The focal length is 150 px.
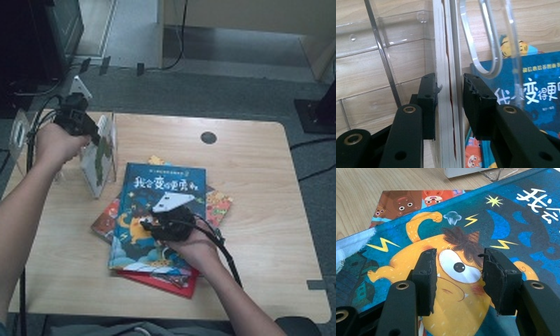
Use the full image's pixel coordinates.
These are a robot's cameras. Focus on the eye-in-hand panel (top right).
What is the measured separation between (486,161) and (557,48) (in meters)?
0.249

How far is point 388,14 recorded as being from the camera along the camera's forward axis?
21.3 cm

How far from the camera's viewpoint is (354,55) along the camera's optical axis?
0.202 metres

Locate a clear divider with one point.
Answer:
[493, 42]

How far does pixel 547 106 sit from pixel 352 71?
30.9 centimetres

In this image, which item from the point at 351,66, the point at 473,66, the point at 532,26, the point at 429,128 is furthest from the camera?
the point at 532,26

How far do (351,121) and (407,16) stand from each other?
17.4 centimetres

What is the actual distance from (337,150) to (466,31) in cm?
23.8

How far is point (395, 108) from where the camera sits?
0.719 ft

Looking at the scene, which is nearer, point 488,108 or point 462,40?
point 488,108

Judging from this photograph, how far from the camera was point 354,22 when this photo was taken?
201 mm

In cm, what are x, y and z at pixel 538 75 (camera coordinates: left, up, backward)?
(-14.5, 1.3, -25.7)

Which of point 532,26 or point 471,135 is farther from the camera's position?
point 532,26

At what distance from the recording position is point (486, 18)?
12.3 cm

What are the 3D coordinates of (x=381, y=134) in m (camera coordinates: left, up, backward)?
(0.031, -0.023, -0.067)

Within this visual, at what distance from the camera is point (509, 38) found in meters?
0.269

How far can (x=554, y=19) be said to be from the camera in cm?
30.3

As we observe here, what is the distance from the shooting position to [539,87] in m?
0.258
